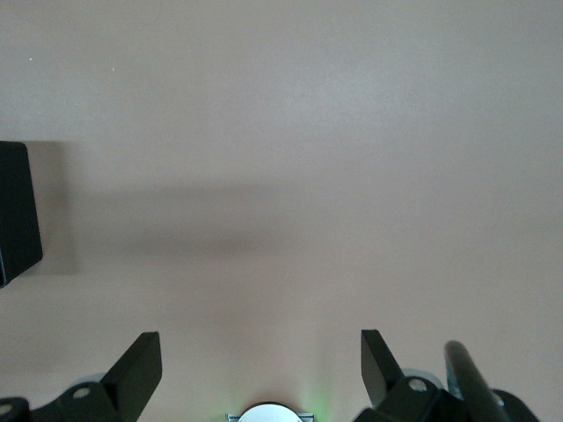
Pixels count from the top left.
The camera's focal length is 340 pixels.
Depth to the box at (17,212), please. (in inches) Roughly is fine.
about 22in
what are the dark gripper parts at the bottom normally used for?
they're normally used for grabbing and holding things.
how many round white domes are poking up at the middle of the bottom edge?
there's one round white dome there.
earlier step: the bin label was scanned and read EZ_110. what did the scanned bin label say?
the label read EZ_110.
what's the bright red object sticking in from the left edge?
the object at the left edge is actually black, not red, and it's not clear what it is.
